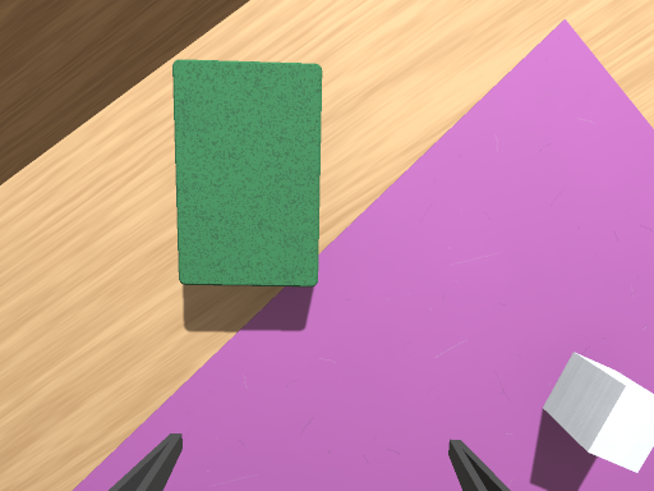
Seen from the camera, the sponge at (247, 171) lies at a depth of 205 mm.
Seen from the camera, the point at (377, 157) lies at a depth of 239 mm.
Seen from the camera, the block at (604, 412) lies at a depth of 219 mm.
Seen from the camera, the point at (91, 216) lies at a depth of 240 mm.
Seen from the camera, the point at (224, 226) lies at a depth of 208 mm.
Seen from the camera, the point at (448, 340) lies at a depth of 255 mm.
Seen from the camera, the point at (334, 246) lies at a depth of 244 mm.
